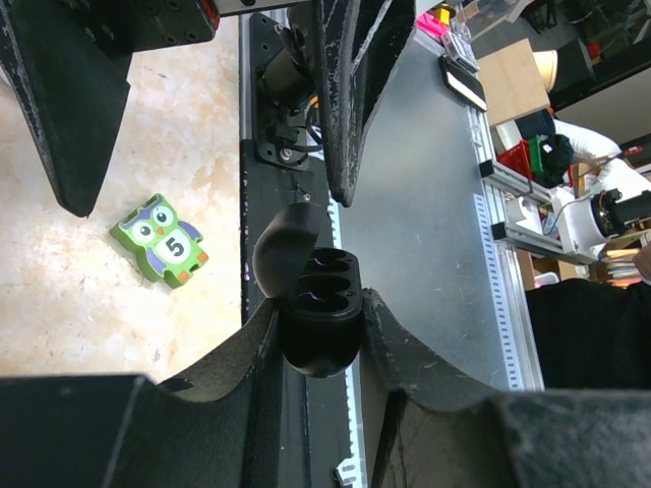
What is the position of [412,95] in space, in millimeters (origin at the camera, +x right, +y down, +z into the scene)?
(146, -251, 739)

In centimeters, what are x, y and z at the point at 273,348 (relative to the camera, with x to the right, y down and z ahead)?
(-1.1, 2.2, 9.4)

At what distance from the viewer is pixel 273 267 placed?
0.414 ft

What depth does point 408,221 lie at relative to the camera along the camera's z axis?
62.4cm

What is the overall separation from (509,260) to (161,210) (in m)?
0.653

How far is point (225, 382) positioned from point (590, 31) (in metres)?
6.575

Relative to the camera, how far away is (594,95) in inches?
157.84

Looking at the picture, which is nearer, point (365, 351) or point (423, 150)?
point (365, 351)

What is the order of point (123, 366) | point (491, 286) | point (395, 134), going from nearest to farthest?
point (123, 366) < point (395, 134) < point (491, 286)

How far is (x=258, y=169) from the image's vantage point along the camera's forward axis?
46.8 cm

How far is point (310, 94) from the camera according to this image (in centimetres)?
48.6

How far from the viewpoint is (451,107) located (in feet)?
2.713

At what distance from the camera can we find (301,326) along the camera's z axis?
0.387ft

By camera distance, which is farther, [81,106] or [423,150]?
[423,150]

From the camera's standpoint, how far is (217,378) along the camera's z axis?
7.6 centimetres

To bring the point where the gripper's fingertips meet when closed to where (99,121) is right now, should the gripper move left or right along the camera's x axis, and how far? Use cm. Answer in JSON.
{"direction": "left", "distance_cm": 8.3}

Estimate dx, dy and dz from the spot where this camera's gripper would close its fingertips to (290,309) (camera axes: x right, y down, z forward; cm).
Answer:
(-0.9, -0.1, -2.9)

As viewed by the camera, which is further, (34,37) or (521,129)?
(521,129)

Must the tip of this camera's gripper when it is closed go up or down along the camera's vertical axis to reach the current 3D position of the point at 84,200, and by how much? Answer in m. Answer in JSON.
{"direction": "up", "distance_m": 0.034}

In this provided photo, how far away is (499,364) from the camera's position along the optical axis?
689 millimetres

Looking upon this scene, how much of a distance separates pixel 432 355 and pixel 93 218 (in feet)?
1.068

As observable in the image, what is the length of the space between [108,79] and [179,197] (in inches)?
9.40

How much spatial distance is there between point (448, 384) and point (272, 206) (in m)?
0.404

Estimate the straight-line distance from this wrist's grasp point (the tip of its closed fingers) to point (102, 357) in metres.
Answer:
0.243

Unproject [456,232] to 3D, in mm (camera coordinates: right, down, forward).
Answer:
(211, -19, 709)

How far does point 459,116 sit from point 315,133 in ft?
1.397

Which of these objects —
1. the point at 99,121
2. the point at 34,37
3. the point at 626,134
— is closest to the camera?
the point at 34,37
